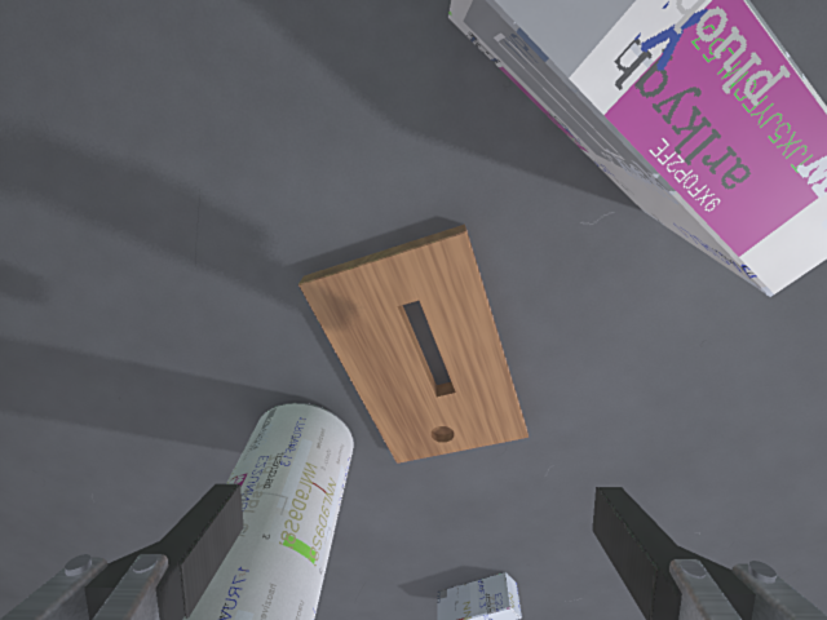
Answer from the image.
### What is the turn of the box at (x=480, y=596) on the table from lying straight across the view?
Around 35 degrees

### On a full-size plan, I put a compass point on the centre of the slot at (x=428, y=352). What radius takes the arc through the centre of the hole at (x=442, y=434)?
Around 2.1 inches

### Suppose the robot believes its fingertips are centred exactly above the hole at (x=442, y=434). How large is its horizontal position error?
Around 1.8 inches

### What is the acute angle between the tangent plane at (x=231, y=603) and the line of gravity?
Around 0 degrees

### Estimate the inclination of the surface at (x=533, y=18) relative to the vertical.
Around 90 degrees

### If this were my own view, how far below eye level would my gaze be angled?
Around 59 degrees

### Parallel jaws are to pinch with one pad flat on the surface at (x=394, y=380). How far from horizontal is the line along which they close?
Around 90 degrees

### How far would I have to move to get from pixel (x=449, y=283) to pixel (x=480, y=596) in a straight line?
Around 9.6 inches

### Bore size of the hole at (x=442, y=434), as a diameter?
Around 0.5 inches

